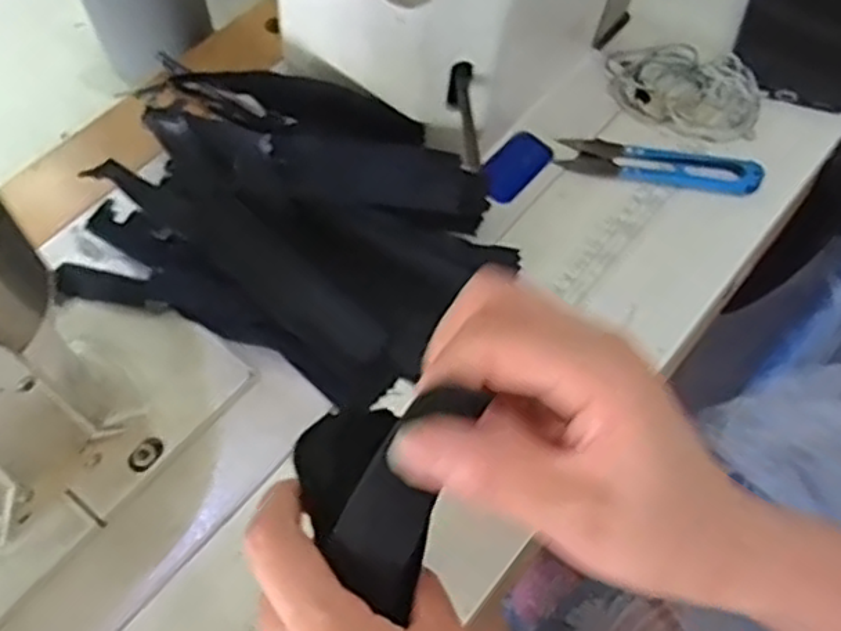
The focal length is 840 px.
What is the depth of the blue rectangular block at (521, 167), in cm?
50.4
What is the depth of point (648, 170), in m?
0.490
